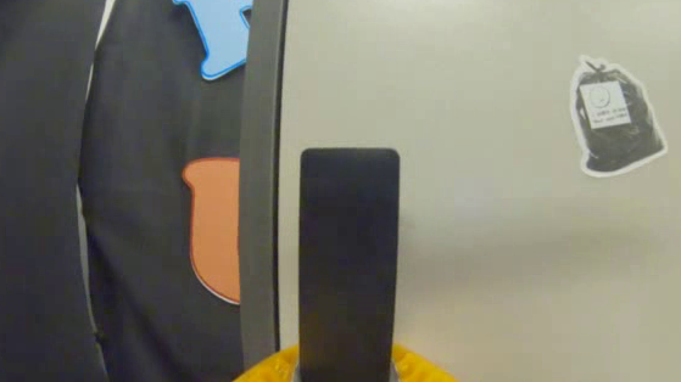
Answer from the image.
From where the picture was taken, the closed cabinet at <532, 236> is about 13.4 cm away.
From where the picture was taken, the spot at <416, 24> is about 15.3 cm away.
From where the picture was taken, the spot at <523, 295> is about 13.3 cm away.
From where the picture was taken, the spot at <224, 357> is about 64.8 cm away.
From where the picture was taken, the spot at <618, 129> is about 12.7 cm away.
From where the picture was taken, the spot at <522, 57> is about 14.0 cm away.
